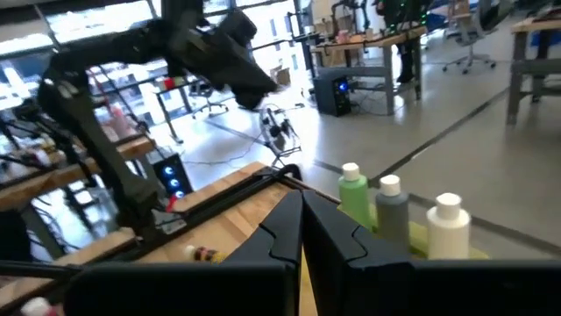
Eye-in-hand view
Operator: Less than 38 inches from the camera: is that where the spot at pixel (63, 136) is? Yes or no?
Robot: no
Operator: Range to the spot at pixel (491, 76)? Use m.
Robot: ~3.608 meters
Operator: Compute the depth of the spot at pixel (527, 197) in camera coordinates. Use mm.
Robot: ~1677 millimeters
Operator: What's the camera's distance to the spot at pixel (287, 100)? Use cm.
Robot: ~484.2 centimeters
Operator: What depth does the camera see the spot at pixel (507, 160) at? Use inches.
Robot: ~80.5 inches
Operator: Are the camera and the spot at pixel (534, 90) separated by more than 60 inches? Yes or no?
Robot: yes
